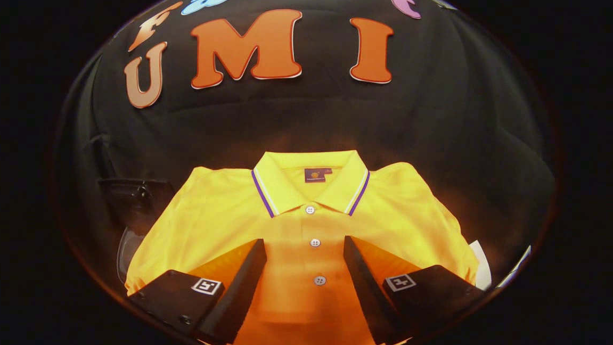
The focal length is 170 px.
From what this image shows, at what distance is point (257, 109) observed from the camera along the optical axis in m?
0.535

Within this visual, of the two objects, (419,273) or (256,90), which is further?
(256,90)

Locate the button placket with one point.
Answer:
(316,242)

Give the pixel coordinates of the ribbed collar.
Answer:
[281,184]

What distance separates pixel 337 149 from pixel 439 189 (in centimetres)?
75.3

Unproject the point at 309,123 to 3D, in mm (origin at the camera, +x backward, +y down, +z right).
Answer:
(-588, -193, 11)

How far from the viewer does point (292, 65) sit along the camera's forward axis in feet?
1.495

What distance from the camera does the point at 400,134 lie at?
0.643 metres

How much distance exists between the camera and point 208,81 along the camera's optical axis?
444 millimetres

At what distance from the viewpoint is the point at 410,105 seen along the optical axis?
1.868ft

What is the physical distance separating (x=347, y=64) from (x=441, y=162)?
767 mm

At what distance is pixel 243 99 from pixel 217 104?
0.101 metres

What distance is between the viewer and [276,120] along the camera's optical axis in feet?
1.862

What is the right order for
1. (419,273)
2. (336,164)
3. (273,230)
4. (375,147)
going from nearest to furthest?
(419,273) < (273,230) < (336,164) < (375,147)

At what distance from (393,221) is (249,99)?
1.831 feet

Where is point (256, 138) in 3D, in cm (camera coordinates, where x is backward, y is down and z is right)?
(-59.9, -14.2, -18.2)

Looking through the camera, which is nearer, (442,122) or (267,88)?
(267,88)

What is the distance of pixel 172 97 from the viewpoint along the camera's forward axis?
447mm

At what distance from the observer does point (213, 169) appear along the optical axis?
65.7 centimetres

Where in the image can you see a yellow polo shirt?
[214,223]
